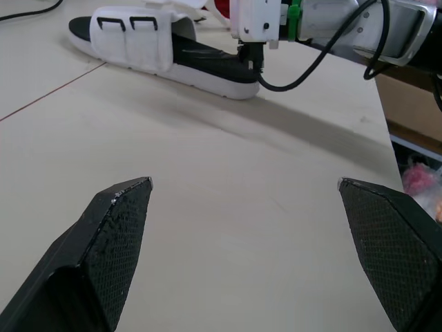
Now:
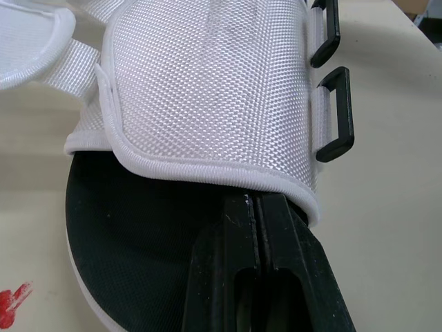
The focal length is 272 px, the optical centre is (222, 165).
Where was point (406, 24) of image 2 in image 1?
[388, 173]
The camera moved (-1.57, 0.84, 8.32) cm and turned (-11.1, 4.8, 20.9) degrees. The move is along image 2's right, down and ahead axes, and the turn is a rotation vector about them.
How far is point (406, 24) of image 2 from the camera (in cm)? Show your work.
In image 1: (388, 173)
Lens distortion: small
With the camera's turn undone = (388, 173) rotated by (11.1, -4.8, -20.9) degrees = (346, 66)
Parallax in x = 346 - 406 = -60 px
Pixels from centre = 346 - 222 = 124 px
Depth = (focal length * move right - pixels from centre * move ahead) / parallax = (272 * (-1.57) - 124 * 8.32) / (-60) = (-427.04 - 1031.68) / (-60) = -1458.72 / (-60) = 24.3 cm
